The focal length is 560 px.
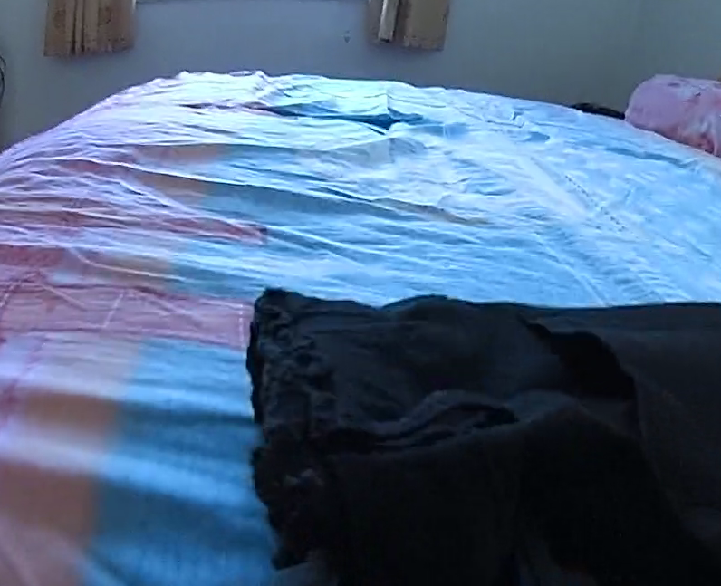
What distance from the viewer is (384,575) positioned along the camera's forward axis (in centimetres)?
9.3

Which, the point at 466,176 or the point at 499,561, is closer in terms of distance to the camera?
the point at 499,561

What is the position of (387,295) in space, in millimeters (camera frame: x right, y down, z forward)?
(15, 1, 304)

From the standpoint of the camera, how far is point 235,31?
6.775 feet

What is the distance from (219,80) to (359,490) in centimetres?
125.9

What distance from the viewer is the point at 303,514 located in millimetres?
100

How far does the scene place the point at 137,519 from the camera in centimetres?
15.6

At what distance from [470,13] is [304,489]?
2.439 meters

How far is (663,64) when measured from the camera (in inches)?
81.23

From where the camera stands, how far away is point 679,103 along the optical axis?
1.303 m

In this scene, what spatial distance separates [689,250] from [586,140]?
1.818 ft

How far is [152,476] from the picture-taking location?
0.170 meters

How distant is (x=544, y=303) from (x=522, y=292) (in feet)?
0.053

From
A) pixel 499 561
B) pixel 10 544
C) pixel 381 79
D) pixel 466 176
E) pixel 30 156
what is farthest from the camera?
pixel 381 79

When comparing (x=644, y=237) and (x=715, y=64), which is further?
(x=715, y=64)

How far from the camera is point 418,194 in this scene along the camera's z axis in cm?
48.1

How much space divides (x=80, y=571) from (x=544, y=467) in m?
0.137

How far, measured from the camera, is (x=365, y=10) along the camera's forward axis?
2.098m

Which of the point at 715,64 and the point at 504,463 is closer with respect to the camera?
the point at 504,463

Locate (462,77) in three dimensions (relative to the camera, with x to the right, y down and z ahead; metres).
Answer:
(0.414, -0.950, 2.261)

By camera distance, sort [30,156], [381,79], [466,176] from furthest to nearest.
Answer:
[381,79]
[466,176]
[30,156]

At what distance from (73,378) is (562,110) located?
4.756ft

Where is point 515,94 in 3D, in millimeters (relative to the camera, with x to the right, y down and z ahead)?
(665, -911, 2315)
